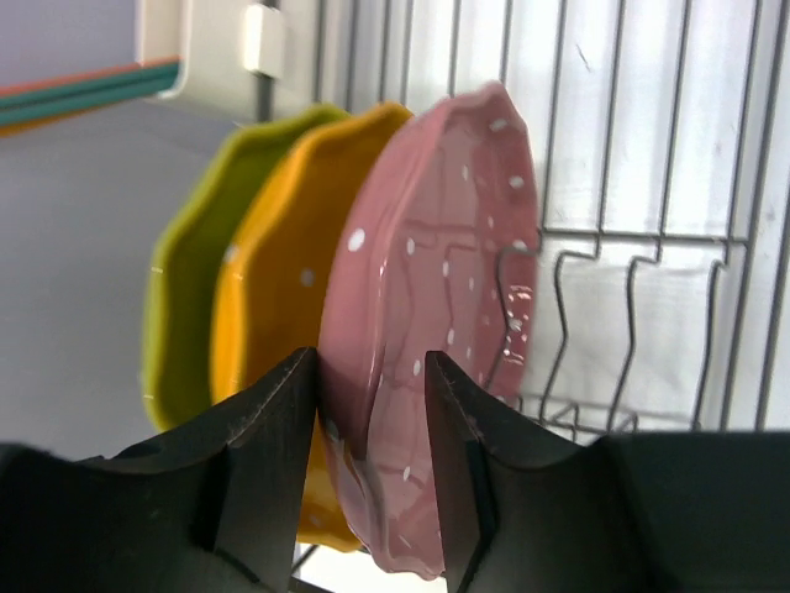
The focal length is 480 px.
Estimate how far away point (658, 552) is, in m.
0.029
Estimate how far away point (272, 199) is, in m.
0.158
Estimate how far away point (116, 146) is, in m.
0.248
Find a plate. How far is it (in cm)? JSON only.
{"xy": [190, 247], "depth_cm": 16.4}
